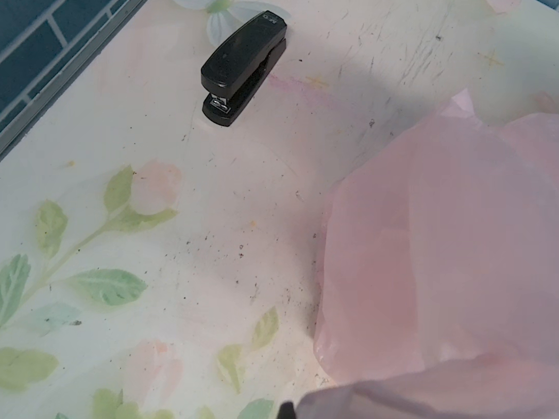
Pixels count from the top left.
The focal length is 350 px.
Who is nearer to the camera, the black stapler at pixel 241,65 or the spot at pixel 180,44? black stapler at pixel 241,65
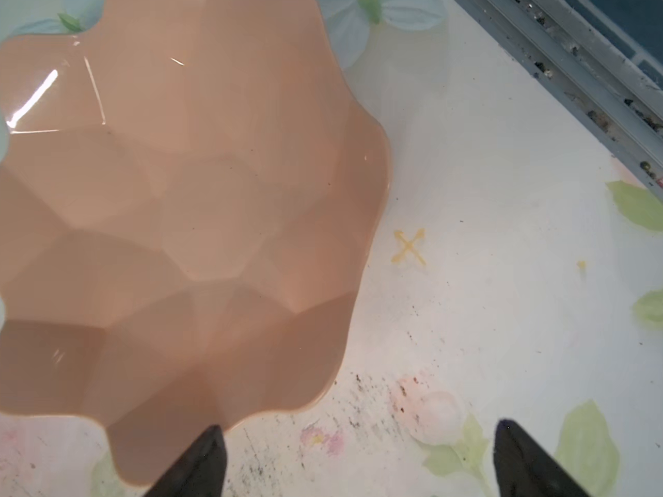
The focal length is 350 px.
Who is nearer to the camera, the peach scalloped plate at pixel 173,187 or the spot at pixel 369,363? spot at pixel 369,363
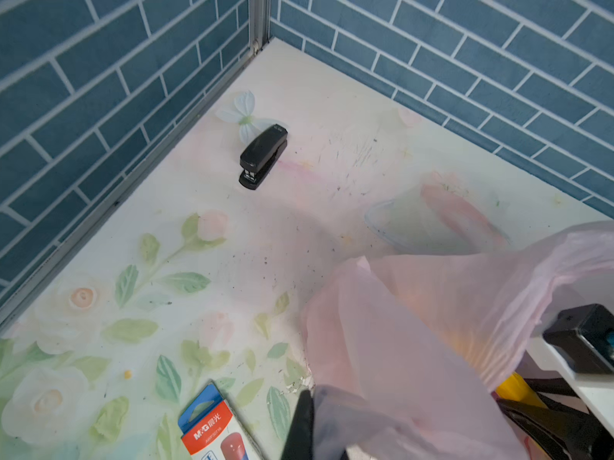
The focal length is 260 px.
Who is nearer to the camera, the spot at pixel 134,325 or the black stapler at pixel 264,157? spot at pixel 134,325
